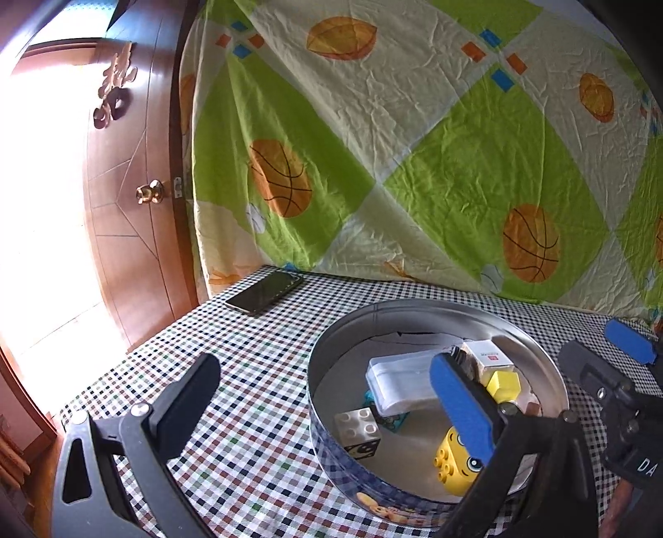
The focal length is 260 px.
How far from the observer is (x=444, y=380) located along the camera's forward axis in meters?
0.092

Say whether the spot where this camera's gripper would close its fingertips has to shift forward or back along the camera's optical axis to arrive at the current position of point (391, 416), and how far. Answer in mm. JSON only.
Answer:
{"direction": "forward", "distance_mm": 67}

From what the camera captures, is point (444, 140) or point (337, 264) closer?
point (444, 140)

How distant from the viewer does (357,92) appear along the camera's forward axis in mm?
352

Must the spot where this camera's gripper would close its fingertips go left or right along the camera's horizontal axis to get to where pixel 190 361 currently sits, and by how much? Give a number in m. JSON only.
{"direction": "left", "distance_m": 0.178}

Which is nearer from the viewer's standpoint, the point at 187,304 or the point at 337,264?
the point at 337,264

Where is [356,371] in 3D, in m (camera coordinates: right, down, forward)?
(0.038, 0.104, 0.281)

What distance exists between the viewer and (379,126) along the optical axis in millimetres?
372

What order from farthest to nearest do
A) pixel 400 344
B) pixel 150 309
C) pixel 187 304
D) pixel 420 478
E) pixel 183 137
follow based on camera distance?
pixel 150 309 > pixel 187 304 > pixel 183 137 > pixel 400 344 > pixel 420 478

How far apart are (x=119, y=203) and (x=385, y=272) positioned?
0.841 meters

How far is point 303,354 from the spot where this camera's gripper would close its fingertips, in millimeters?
200

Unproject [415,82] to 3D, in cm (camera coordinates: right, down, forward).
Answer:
(15.7, -34.5, 31.3)

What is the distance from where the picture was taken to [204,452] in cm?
17.8

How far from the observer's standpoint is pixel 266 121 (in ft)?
1.379

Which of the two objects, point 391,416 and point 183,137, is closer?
point 391,416

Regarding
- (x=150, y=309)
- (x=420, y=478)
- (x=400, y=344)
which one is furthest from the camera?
(x=150, y=309)

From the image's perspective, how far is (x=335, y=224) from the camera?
1.599 feet

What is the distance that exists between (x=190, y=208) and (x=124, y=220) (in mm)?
316

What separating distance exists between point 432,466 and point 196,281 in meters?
0.688

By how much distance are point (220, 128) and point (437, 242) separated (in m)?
0.521

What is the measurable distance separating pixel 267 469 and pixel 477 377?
0.738ft

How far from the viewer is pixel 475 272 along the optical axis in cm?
44.5

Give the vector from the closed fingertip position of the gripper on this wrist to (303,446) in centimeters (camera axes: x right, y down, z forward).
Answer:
(-1.9, 11.5, 6.6)

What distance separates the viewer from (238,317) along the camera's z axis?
0.395 m

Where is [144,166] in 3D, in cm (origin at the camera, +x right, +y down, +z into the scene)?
(-49.5, -32.1, 51.3)

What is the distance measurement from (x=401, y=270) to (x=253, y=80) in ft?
1.671

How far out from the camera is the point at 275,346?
1.093 ft
